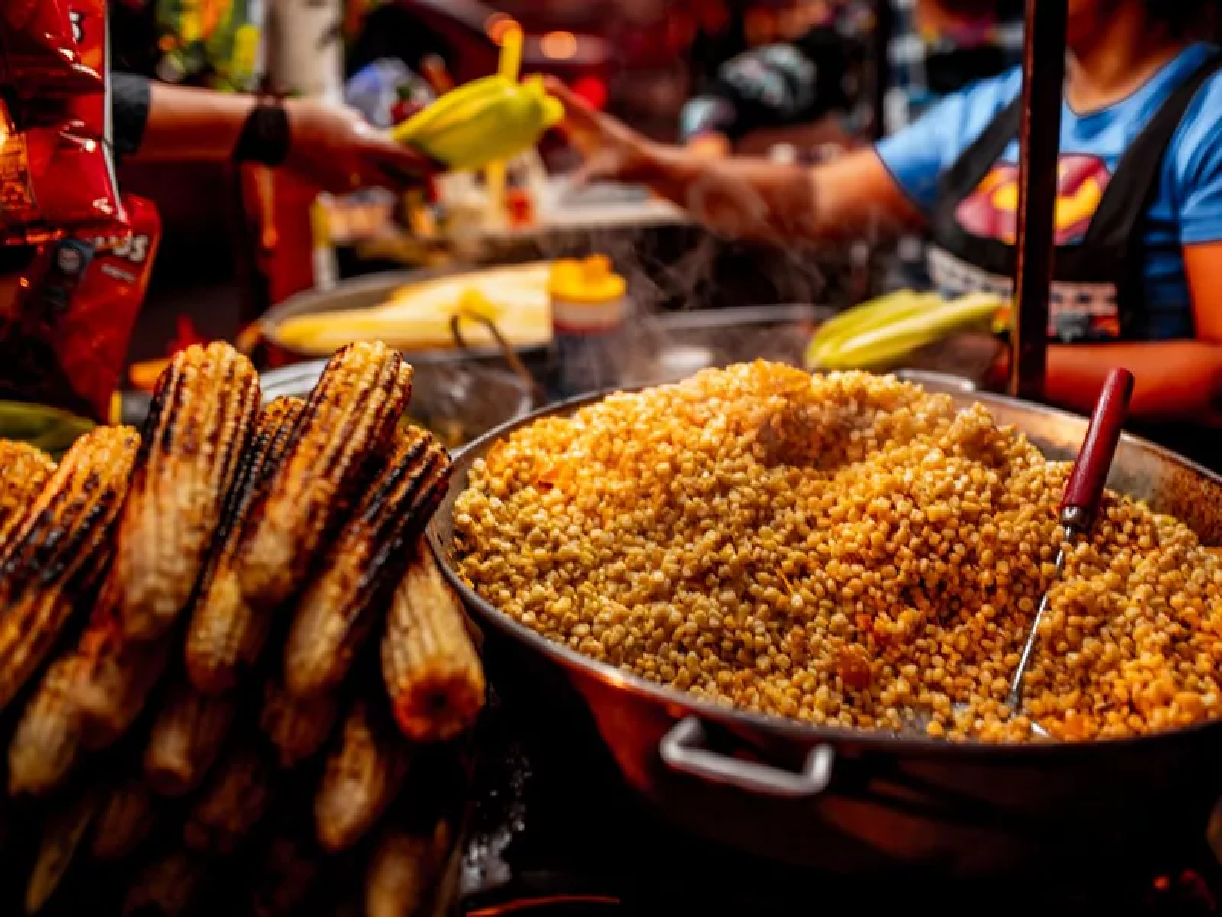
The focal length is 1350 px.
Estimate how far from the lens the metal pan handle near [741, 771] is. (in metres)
0.712 metres

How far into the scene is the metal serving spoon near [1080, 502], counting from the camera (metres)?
0.929 metres

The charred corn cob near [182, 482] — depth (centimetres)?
78.3 centimetres

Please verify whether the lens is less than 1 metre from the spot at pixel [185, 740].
yes

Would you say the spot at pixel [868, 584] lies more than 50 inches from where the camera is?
no

